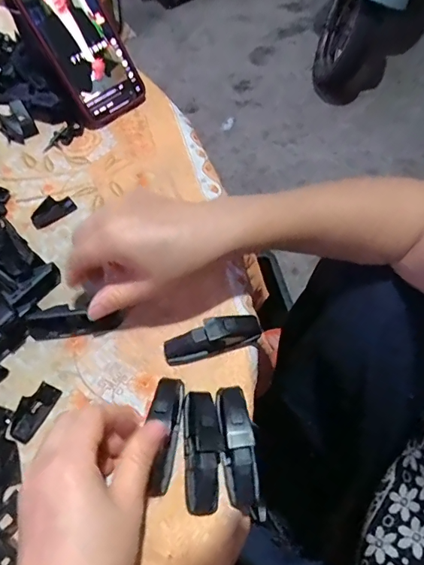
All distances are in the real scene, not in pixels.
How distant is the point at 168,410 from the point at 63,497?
0.09 m

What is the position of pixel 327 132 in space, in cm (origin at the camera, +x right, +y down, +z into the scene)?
(35.0, -45.4, 127.0)

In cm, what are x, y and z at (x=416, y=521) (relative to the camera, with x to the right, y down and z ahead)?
(14.6, 17.1, 29.9)

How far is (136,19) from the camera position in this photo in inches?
63.89

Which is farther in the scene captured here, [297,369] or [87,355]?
[297,369]

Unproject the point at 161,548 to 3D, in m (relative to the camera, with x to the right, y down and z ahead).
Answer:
(-0.031, 0.165, 0.259)

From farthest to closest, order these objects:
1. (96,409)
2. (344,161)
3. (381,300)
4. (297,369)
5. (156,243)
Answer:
(344,161), (297,369), (381,300), (156,243), (96,409)

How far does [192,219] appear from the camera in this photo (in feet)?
0.97

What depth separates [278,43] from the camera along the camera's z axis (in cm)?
134.6

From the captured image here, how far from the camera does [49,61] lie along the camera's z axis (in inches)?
16.29

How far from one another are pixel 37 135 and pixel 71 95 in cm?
5.8

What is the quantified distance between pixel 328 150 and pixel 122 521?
4.007ft

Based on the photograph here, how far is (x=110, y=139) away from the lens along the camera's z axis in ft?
1.44

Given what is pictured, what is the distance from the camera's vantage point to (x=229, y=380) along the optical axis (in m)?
0.31

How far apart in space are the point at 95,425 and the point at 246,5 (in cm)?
153.8

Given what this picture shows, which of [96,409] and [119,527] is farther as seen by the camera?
[96,409]

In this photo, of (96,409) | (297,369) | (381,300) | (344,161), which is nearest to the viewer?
(96,409)

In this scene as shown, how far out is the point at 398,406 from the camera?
0.40m

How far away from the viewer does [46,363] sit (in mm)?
328

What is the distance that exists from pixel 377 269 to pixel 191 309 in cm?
17.3

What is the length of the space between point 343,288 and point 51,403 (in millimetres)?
273

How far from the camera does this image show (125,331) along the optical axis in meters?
0.34
